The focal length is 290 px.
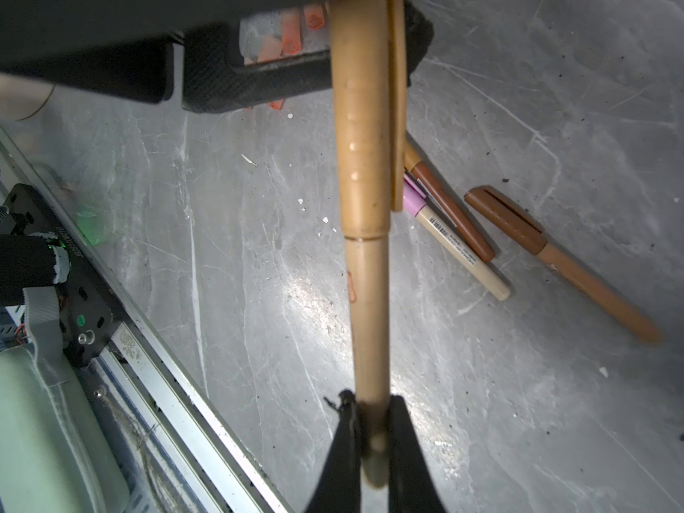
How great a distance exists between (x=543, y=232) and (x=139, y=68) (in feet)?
0.709

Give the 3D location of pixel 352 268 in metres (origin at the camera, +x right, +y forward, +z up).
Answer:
(0.003, 0.074, -0.003)

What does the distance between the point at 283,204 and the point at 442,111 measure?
0.143 m

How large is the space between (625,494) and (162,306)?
0.376m

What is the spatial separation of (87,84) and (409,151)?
0.564 ft

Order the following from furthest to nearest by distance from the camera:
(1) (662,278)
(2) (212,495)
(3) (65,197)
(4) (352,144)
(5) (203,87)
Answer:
(3) (65,197), (2) (212,495), (1) (662,278), (5) (203,87), (4) (352,144)

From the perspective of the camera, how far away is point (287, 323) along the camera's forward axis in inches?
9.64

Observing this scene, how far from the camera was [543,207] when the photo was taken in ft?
0.592

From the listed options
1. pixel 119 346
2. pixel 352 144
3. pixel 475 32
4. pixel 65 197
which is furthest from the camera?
pixel 65 197

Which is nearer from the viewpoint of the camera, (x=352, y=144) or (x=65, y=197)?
(x=352, y=144)

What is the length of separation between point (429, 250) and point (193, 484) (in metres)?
0.277

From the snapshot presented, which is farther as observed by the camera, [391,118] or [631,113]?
[631,113]

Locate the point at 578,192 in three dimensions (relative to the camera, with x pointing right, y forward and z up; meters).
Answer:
(0.156, 0.173, 0.040)

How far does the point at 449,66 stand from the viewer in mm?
204

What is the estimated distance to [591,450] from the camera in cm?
16.9

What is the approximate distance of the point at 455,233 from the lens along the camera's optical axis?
7.62 inches

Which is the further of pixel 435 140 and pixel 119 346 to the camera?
pixel 119 346

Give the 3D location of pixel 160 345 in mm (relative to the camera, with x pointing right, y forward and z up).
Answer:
(-165, 289, -77)

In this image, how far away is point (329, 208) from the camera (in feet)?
0.768

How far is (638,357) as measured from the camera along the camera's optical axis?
16.1 cm

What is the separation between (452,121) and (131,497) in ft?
1.342

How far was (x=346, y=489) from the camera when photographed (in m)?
0.060

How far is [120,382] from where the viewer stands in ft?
0.992
